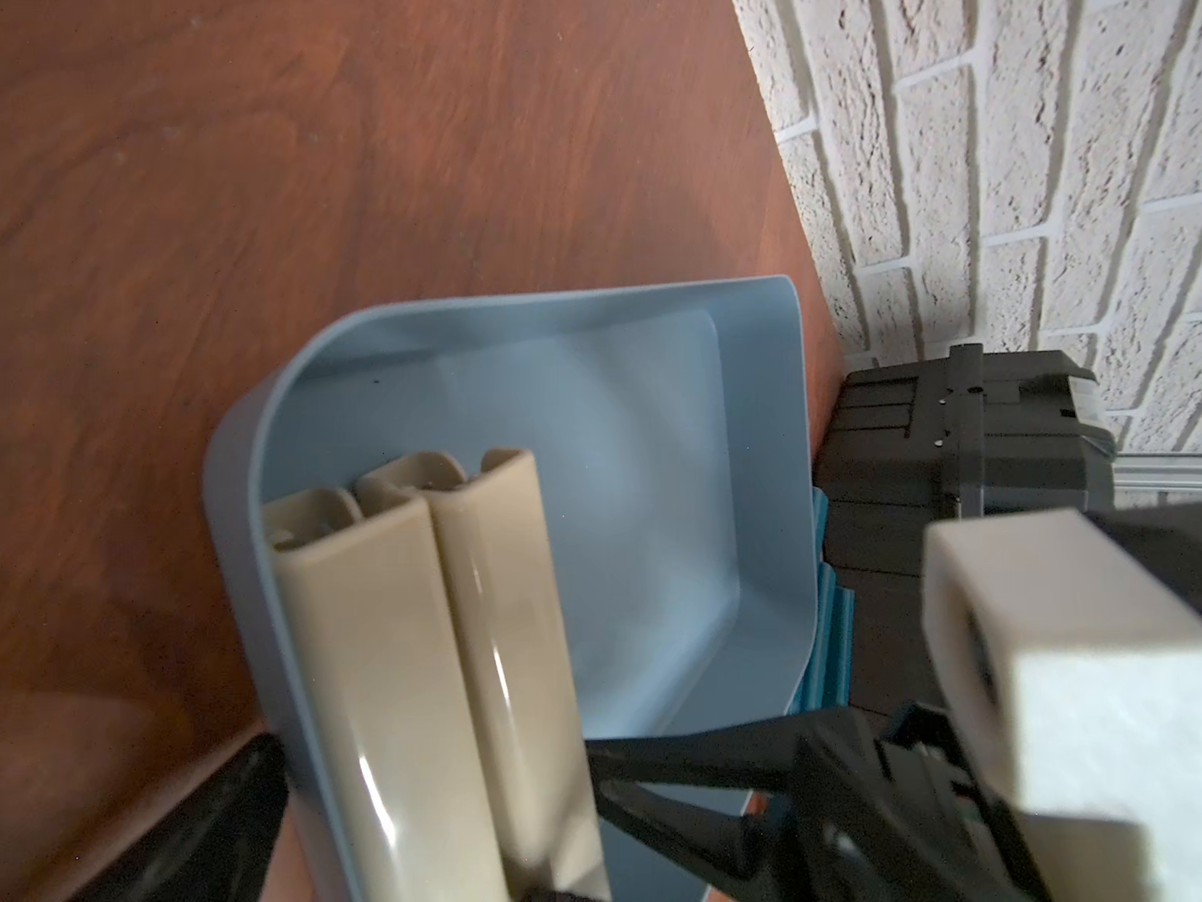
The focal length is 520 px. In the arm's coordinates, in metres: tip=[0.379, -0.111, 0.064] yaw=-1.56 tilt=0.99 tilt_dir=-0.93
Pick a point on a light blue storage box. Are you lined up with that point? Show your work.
Light blue storage box: at (646, 386)
Going straight down, the gripper lands at: (511, 722)
Error right in the picture ≈ 0.122 m
Error up in the picture ≈ 0.078 m
Picture right, in the arm's axes = (cos(yaw), sin(yaw)) = (cos(-1.56), sin(-1.56)) = (0.011, -1.000)
Picture up, in the arm's axes = (-sin(yaw), cos(yaw)) = (1.000, 0.011)
Move = error right × picture right + error up × picture up = 0.122 × (0.011, -1.000) + 0.078 × (1.000, 0.011) = (0.079, -0.121) m
Target = tip + move = (0.379, -0.111) + (0.079, -0.121) = (0.458, -0.232) m
Length of the move = √(0.079² + (-0.121)²) = 0.145 m
Lined up (within 0.02 m)? 0.145 ≥ 0.02, so no
